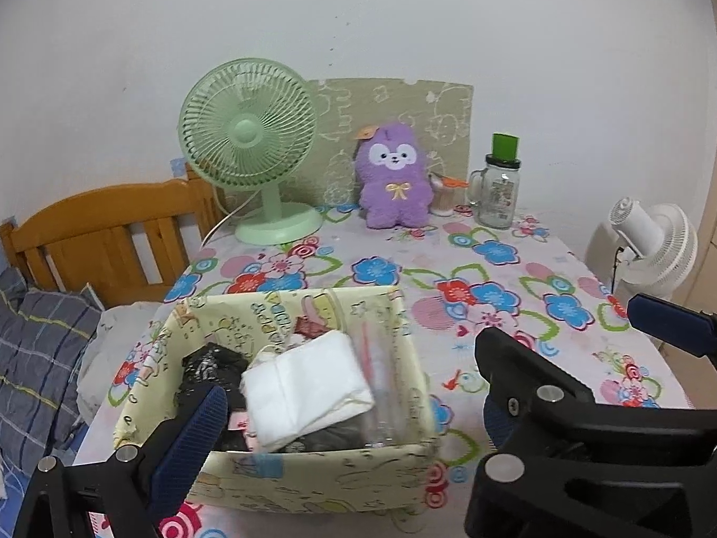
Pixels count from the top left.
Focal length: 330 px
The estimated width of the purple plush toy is 5.3 in.
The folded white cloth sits 8.1 in from the camera.
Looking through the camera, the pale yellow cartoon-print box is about 6.0 in away.
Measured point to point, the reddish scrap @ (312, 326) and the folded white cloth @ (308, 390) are 2.6 in apart.
